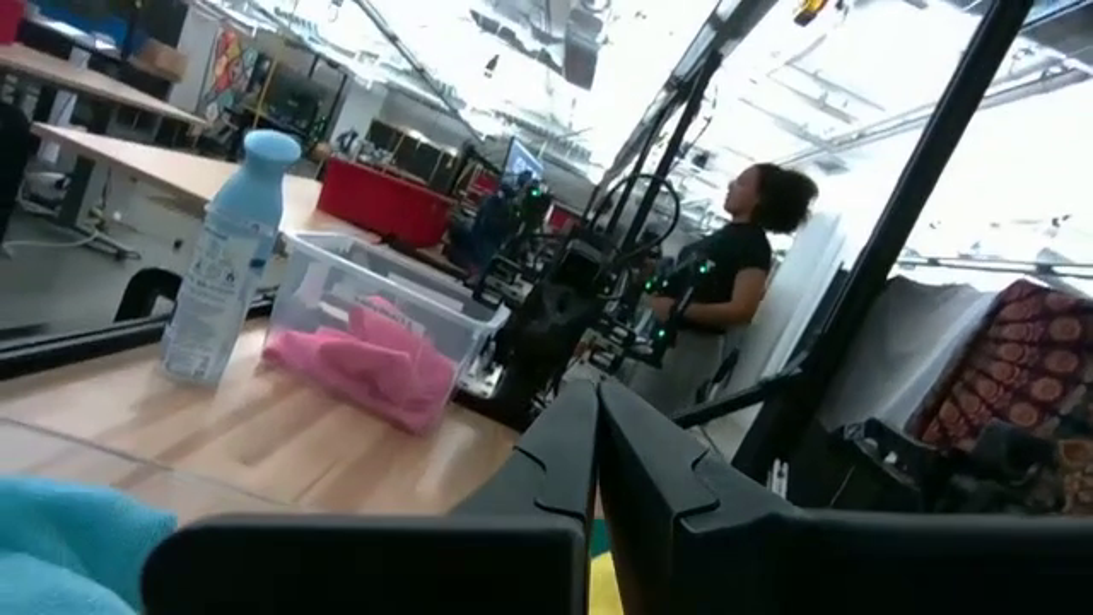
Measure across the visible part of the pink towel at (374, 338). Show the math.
Physical size ≈ 11.9 cm
Edge pixels: (346, 395), (392, 305)
Apparent size = √((392 - 346)² + (395 - 305)²) = 101 px
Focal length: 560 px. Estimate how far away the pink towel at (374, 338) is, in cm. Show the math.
Distance = focal length × physical size / apparent size = 560 × 11.9 / 101 = 66.0 cm
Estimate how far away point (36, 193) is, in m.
3.256
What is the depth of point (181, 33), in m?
4.905
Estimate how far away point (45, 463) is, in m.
0.355
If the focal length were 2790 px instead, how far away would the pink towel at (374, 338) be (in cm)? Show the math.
Distance = focal length × physical size / apparent size = 2790 × 11.9 / 101 = 328.7 cm
